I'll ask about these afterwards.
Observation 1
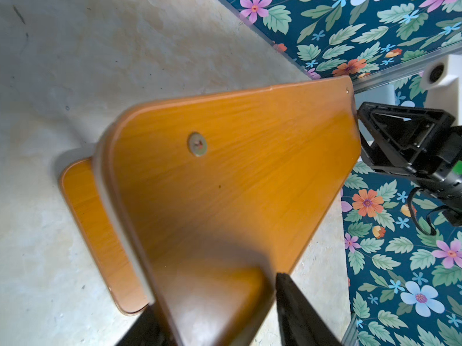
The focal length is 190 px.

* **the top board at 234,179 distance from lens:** 0.084 metres
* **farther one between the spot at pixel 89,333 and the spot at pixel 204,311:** the spot at pixel 89,333
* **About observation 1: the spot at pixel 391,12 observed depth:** 0.400 metres
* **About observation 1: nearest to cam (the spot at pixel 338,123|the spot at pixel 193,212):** the spot at pixel 193,212
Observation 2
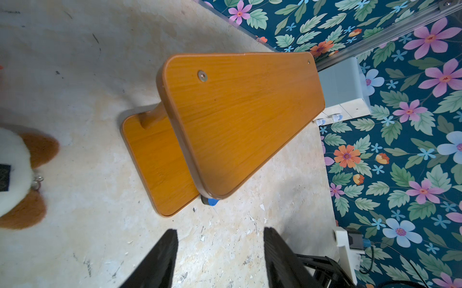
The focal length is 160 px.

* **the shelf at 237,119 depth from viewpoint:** 0.132 metres
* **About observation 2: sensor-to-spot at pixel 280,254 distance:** 0.078 metres
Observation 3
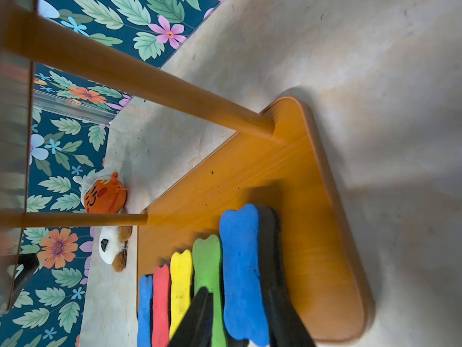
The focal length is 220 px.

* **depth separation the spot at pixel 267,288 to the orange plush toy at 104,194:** 0.288 metres
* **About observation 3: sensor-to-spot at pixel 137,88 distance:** 0.101 metres
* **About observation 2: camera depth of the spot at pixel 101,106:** 0.194 metres
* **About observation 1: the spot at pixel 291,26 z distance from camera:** 0.408 metres
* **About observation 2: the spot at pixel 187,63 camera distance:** 0.106 metres
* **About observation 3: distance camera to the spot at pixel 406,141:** 0.103 metres
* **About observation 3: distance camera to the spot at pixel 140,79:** 0.099 metres
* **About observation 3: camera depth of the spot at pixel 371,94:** 0.117 metres
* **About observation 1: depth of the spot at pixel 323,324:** 0.063 metres
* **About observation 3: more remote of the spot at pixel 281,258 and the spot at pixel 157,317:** the spot at pixel 157,317
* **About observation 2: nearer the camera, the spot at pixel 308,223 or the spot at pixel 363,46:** the spot at pixel 308,223
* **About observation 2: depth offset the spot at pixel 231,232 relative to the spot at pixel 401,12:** -0.198 metres
